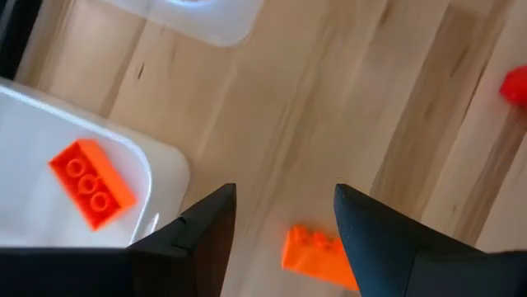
The orange block near x=317, y=251 lies ahead of the gripper tips, along the gripper axis, by 4.9 cm.
The sideways and vertical offset from the gripper's axis to the orange block near x=317, y=251 is 2.5 cm right and 6.9 cm down.
